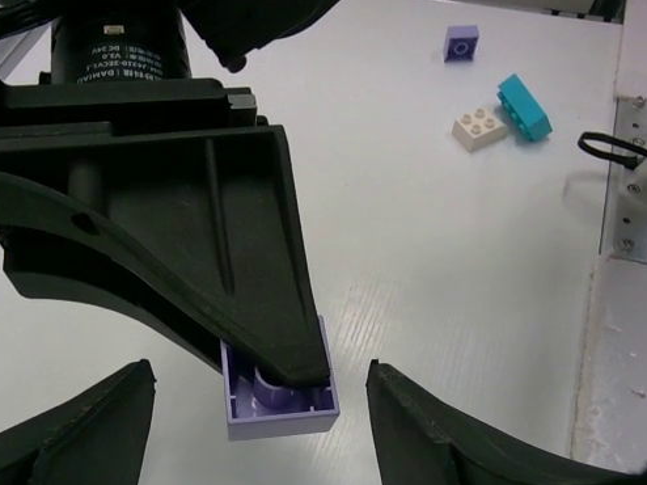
(1) What's the actual width across the small purple lego seen at [461, 43]? Tell me briefly.
Solution: My estimate is 3.8 centimetres.
(2) Estimate the distance between the camera and the cyan lego seen at [524, 108]. Tell me briefly.
Solution: Roughly 49.9 centimetres from the viewpoint.
(3) Find the distance between the cream lego seen at [477, 123] and the camera. Tell me briefly.
Solution: It's about 51.0 centimetres away.
